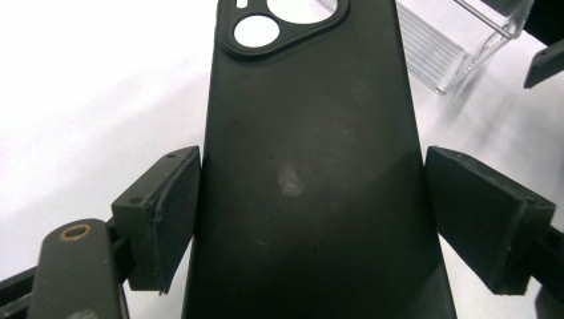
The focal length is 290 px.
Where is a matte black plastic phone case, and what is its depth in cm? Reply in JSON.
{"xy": [315, 239], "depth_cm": 8.6}
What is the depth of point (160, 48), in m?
0.217
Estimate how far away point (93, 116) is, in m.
0.180
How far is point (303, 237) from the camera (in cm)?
8.6
